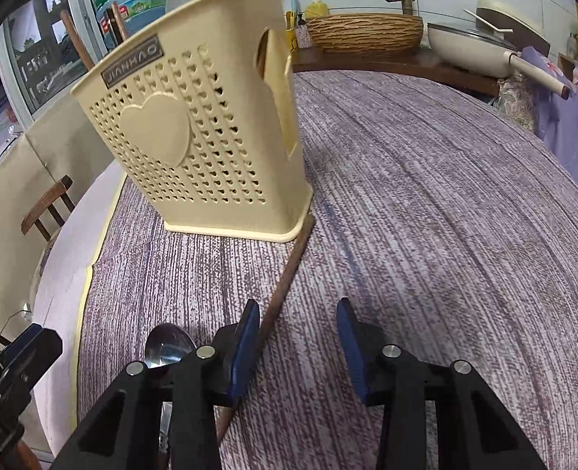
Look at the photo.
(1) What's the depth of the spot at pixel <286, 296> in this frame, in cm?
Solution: ~14 centimetres
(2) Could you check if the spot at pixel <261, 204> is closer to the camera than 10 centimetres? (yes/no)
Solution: no
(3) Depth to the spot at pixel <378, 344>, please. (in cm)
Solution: ~8 centimetres
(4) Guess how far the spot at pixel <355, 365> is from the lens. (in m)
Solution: ~0.08 metres
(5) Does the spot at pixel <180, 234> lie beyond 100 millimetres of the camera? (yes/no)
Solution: yes
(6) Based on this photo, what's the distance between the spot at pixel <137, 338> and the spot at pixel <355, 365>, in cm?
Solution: ~15 centimetres
